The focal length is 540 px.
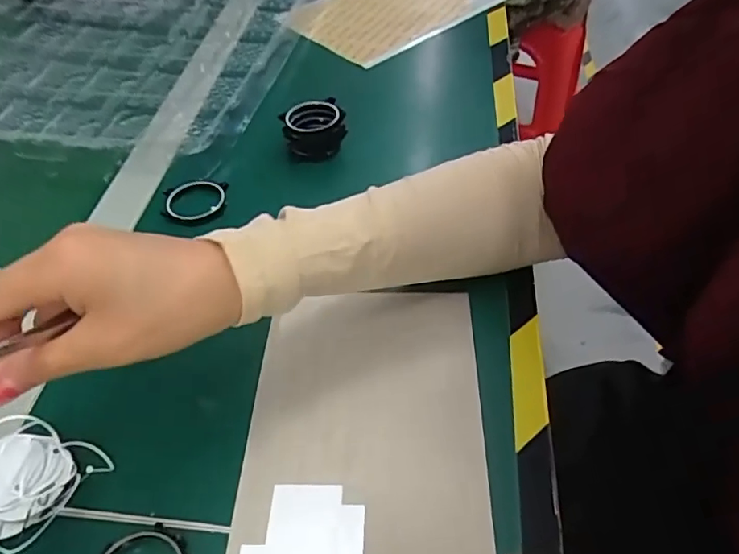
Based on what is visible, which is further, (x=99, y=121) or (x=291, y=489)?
(x=99, y=121)

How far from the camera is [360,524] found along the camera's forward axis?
271 millimetres

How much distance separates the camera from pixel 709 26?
0.23m

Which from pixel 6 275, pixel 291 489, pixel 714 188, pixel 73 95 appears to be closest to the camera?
pixel 6 275

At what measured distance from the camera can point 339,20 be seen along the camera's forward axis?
652mm

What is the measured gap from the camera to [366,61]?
0.59 metres

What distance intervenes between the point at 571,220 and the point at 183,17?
55.8cm

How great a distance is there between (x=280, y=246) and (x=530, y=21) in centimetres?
134.7

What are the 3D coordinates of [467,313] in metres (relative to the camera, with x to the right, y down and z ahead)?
(0.064, 0.024, 0.355)

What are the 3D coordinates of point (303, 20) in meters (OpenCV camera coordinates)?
(-0.078, -0.306, 0.651)

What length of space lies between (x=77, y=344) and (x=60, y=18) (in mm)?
585

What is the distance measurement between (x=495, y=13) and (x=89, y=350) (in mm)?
614

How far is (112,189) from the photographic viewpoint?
18.72 inches

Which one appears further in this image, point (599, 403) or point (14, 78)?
point (14, 78)

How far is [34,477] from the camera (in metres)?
0.28

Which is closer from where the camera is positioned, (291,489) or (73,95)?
(291,489)

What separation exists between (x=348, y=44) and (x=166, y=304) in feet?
1.55

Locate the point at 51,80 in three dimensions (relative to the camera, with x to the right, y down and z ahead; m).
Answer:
(-0.328, -0.202, 0.561)

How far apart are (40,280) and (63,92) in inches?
16.91

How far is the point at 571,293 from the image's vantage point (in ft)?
1.90

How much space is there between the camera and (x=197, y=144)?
47.4cm

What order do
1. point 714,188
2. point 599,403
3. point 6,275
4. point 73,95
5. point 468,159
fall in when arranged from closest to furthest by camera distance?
point 6,275 < point 714,188 < point 468,159 < point 599,403 < point 73,95

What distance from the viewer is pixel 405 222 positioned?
0.29m
